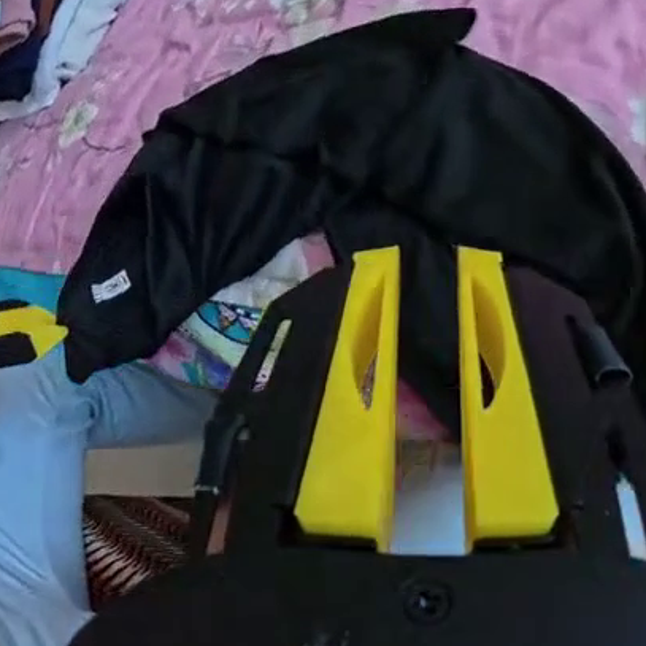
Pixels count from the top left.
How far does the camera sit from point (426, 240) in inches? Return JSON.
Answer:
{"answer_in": 10.9}
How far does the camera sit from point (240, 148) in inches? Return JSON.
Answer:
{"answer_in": 13.5}
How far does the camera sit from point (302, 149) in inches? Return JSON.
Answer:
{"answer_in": 12.7}
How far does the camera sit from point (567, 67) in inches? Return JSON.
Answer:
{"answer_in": 10.7}
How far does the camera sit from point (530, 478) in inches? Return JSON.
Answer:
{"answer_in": 2.5}
